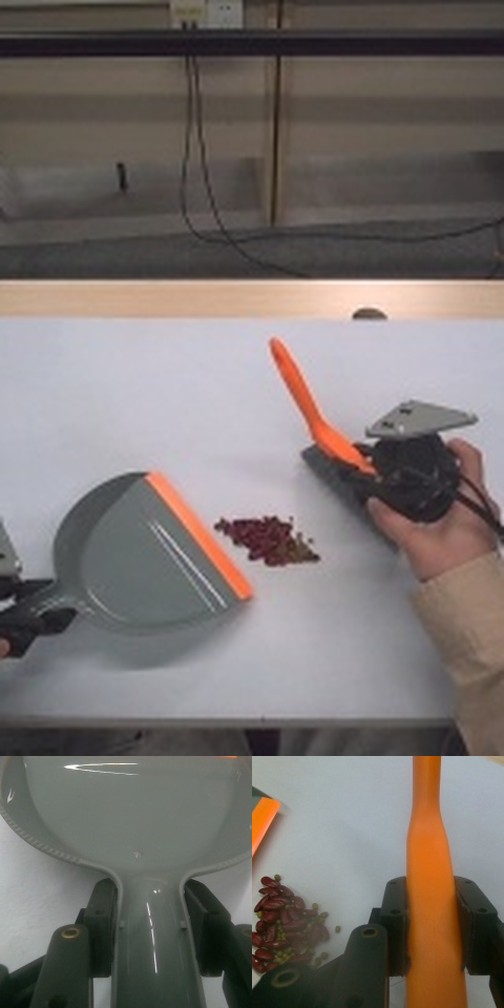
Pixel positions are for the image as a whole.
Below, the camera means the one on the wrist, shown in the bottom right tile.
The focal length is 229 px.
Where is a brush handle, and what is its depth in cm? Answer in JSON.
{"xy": [427, 850], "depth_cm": 10.9}
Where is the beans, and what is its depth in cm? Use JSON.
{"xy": [283, 925], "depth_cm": 16.1}
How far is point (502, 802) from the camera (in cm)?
26.5
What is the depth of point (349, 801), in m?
0.252
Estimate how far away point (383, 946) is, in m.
0.064
